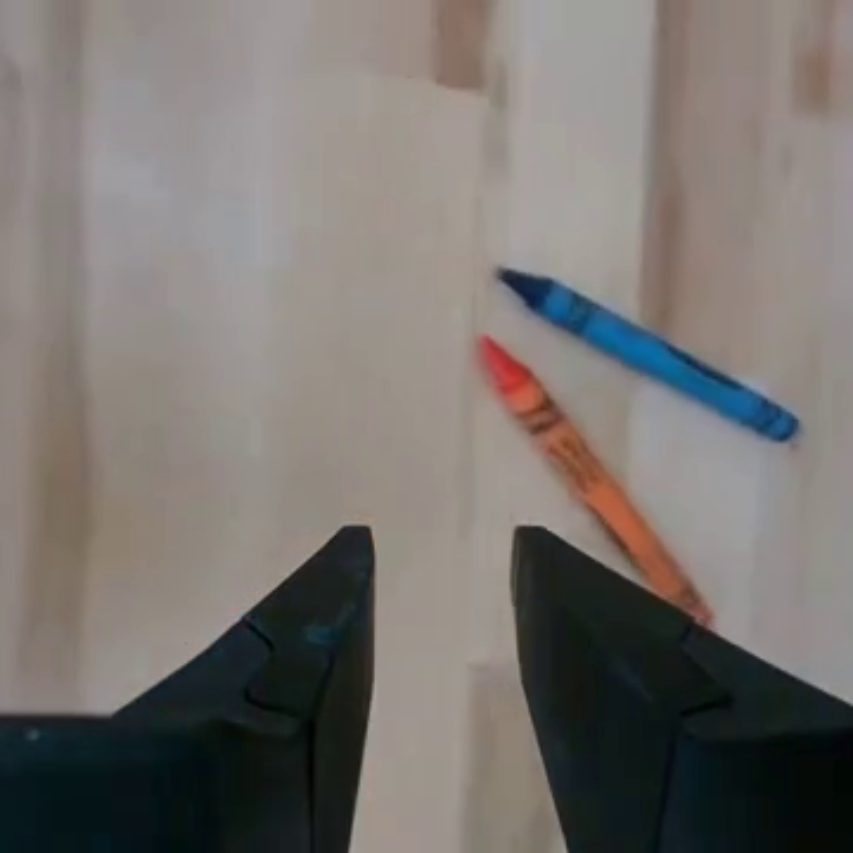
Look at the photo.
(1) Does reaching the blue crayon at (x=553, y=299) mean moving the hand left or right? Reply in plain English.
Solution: Relative to my fingers, the blue crayon at (x=553, y=299) is on my right.
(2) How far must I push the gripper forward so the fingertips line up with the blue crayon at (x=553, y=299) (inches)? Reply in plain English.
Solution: The along-axis distance from the fingertips to the blue crayon at (x=553, y=299) works out to 2.8 inches.
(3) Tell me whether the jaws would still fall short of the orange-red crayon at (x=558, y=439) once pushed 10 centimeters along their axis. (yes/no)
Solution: No.
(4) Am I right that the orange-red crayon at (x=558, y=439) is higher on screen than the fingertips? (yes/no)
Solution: Yes.
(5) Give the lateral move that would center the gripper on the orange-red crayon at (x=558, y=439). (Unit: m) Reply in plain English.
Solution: In the left-right direction, the orange-red crayon at (x=558, y=439) is displaced from the claw by 0.029 meters right.
